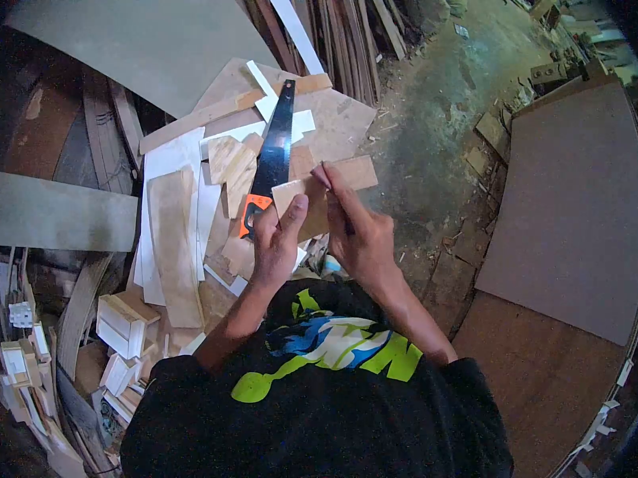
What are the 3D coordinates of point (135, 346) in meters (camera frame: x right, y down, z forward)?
(-0.561, 0.335, 0.543)

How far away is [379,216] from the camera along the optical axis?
0.825ft

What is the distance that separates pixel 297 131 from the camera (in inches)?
25.24

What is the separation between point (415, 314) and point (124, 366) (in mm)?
797

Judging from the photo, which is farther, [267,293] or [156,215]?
[156,215]

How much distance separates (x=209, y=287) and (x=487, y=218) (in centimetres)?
161.8

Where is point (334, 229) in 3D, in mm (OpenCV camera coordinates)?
(17, -10, 272)

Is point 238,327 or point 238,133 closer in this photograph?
point 238,327

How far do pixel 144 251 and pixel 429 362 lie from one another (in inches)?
31.65

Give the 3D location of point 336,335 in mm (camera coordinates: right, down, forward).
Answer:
(26, 136, 330)

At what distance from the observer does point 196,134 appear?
63.3cm

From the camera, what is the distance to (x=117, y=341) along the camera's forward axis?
0.514 m

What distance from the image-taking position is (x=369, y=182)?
2.076ft

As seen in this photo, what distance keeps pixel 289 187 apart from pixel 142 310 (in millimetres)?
743

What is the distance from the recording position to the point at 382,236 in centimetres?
25.3

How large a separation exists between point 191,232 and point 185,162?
0.715ft

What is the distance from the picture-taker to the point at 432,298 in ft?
4.501

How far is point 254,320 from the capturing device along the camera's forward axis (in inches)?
12.65

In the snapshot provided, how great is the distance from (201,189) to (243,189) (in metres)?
0.136

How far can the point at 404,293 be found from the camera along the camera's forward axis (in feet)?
1.005
